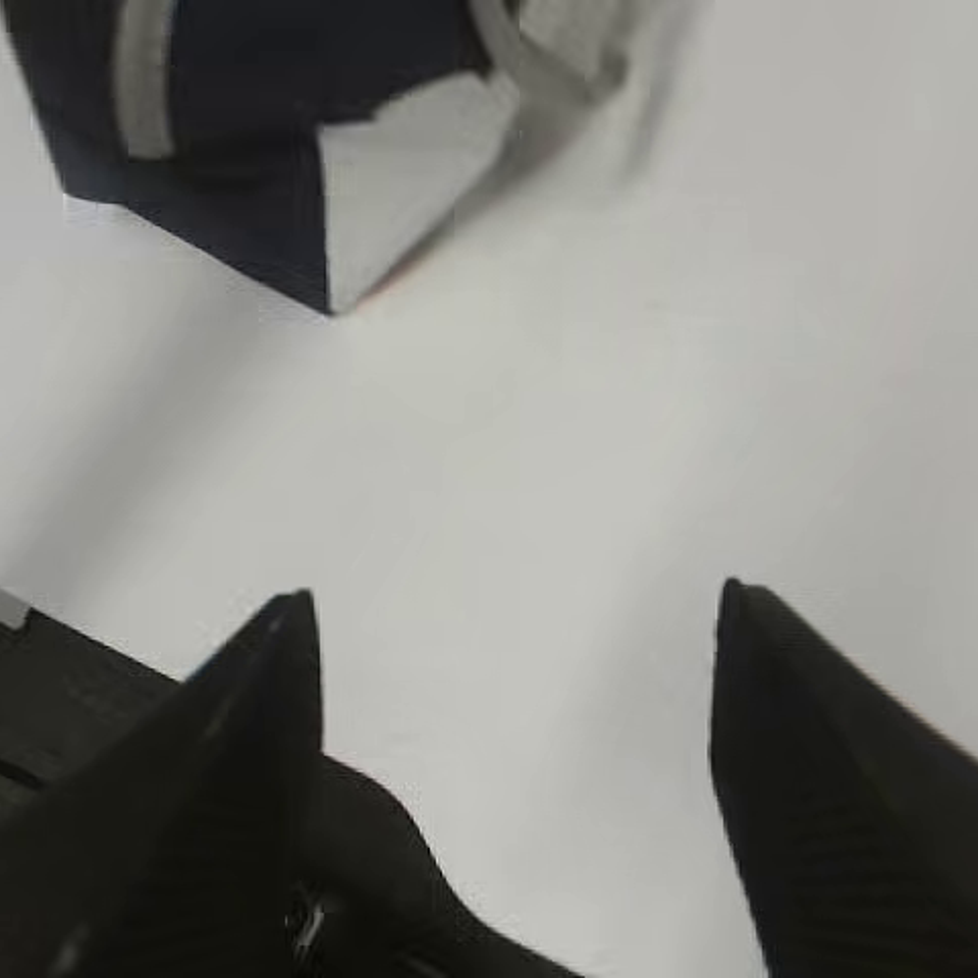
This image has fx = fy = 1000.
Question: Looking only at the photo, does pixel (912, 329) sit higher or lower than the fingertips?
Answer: Pixel (912, 329) is higher in the photo.

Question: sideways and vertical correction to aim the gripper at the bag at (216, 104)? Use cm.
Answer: Just 9.1 cm left and 4.1 cm up.

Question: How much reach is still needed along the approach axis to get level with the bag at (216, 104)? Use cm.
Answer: 24.2 cm in the pointing direction.

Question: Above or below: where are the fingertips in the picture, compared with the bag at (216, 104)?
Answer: The fingertips appear below the bag at (216, 104) in the picture.

